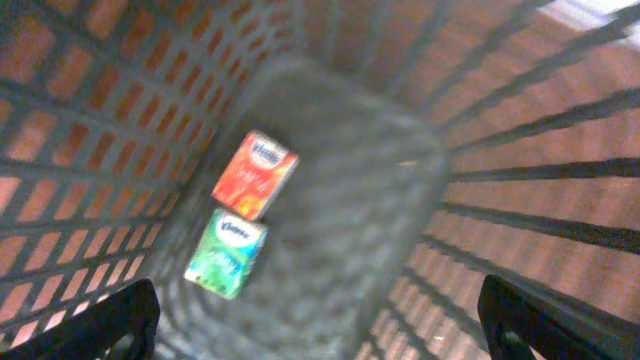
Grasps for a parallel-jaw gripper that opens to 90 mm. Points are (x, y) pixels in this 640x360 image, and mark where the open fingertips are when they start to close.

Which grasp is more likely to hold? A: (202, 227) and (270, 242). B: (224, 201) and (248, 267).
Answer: A

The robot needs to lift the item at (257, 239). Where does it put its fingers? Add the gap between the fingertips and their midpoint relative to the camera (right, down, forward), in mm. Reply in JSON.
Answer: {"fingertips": [[208, 199], [275, 229]], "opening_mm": 75, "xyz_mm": [-80, 34, 326]}

